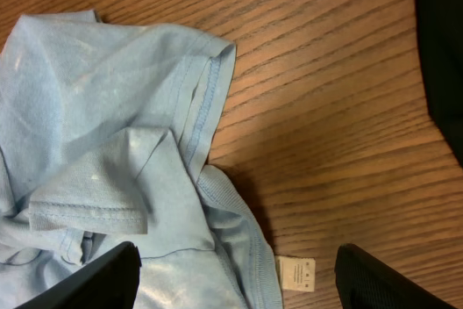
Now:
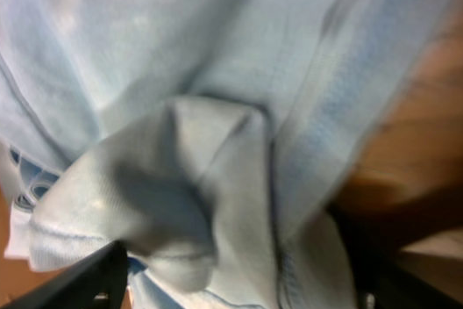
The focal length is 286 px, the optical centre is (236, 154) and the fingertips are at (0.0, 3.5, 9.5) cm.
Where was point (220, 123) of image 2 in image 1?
[154, 136]
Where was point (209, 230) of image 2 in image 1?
[146, 199]
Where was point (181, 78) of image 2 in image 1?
[128, 119]
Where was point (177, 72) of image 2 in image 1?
[127, 116]
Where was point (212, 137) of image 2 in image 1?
[150, 143]
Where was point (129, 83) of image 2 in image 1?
[103, 121]
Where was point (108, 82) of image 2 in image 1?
[90, 121]
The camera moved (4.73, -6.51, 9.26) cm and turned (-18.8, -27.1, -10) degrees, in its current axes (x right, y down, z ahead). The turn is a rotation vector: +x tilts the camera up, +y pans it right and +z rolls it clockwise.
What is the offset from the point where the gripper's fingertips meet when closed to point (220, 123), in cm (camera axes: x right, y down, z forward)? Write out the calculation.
Match in image 1: (154, 136)
Lens distortion: small
Without the rotation = (154, 136) rotated by (18.8, 27.1, 10) degrees = (305, 33)
Shift in y = 33 - 123 = -90 px
Pixels from centre = 33 - 154 = -121 px
Depth = (focal length · move down - pixels from centre · move ahead) / shift = (286 · (-6.51) - (-121) · 9.26) / (-90) = (-1861.86 - (-1120.46)) / (-90) = -741.4 / (-90) = 8.2 cm
Right of the camera = (x - centre x) · depth / focal length = (220 - 236) · 8.2 / 286 = -0.5 cm
Down from the camera = (y - centre y) · depth / focal length = (123 - 154) · 8.2 / 286 = -0.9 cm
From the fingertips = (right, down, depth) - fingertips = (-0.5, -0.9, 8.2) - (0.0, 3.5, 9.5) = (-0.5, -4.4, -1.3) cm
Would the fingertips close on that exact spot? no
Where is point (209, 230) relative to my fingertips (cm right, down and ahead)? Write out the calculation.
Match in image 1: (146, 199)
Lens distortion: small
Without the rotation = (146, 199) rotated by (18.8, 27.1, 10) degrees = (287, 99)
Shift in y = 99 - 230 = -131 px
Pixels from centre = 99 - 154 = -55 px
Depth = (focal length · move down - pixels from centre · move ahead) / shift = (286 · (-6.51) - (-55) · 9.26) / (-131) = (-1861.86 - (-509.3)) / (-131) = -1352.56 / (-131) = 10.3 cm
Right of the camera = (x - centre x) · depth / focal length = (209 - 236) · 10.3 / 286 = -1.0 cm
Down from the camera = (y - centre y) · depth / focal length = (230 - 154) · 10.3 / 286 = 2.7 cm
From the fingertips = (right, down, depth) - fingertips = (-1.0, 2.7, 10.3) - (0.0, 3.5, 9.5) = (-1.0, -0.8, 0.8) cm
Would the fingertips close on that exact spot? maybe
